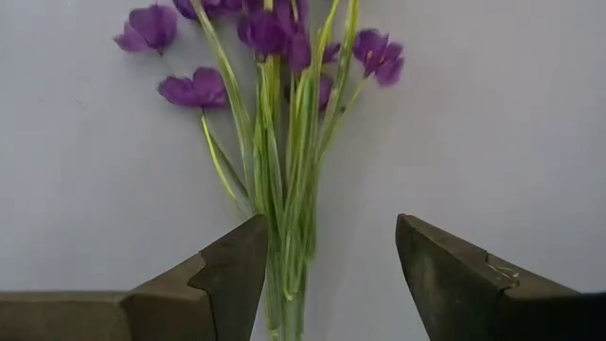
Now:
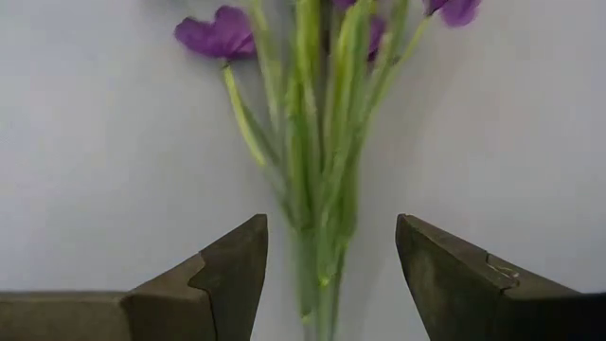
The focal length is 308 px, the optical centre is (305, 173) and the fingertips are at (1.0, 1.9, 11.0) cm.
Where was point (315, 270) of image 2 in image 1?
[281, 288]
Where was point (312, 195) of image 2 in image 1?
[278, 222]
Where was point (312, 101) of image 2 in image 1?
[275, 143]
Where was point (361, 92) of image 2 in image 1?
[314, 136]
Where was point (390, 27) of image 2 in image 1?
[337, 84]
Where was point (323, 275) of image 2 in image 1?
[288, 292]
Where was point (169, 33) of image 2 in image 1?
[152, 88]
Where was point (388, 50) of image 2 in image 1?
[336, 101]
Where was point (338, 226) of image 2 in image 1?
[299, 246]
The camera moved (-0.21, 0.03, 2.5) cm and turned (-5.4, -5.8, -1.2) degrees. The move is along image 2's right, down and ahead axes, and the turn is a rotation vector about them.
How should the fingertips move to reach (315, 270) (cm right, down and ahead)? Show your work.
In image 1: (281, 288)
Lens distortion: small
Corrected for the turn = (281, 288) rotated by (5.4, 5.8, 1.2) degrees = (310, 255)
Parallax in y = 255 − 270 = -15 px
Pixels from centre = 255 − 173 = 82 px
Depth = (focal length × move down − pixels from centre × move ahead) / parallax = (308 × 0.03 − 82 × 2.5) / (-15) = (9.24 − 205) / (-15) = -195.76 / (-15) = 13.1 cm
Right of the camera = (x − centre x) × depth / focal length = (315 − 305) × 13.1 / 308 = 0.4 cm
Down from the camera = (y − centre y) × depth / focal length = (270 − 173) × 13.1 / 308 = 4.1 cm
Offset = (right, down, depth) − fingertips = (0.4, 4.1, 13.1) − (1.0, 1.9, 11.0) = (-0.6, 2.2, 2.1) cm
Would closing now pinch that exact spot? no
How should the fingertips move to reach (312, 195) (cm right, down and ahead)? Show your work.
In image 1: (278, 222)
Lens distortion: small
Corrected for the turn = (278, 222) rotated by (5.4, 5.8, 1.2) degrees = (309, 192)
Parallax in x = 309 − 312 = -3 px, too small to triangulate
Depth ≈ 12.8 cm
Right of the camera = (x − centre x) × depth / focal length = (312 − 305) × 12.8 / 308 = 0.3 cm
Down from the camera = (y − centre y) × depth / focal length = (195 − 173) × 12.8 / 308 = 0.9 cm
Offset = (right, down, depth) − fingertips = (0.3, 0.9, 12.8) − (1.0, 1.9, 11.0) = (-0.7, -1.0, 1.8) cm
Would closing now pinch that exact spot? no
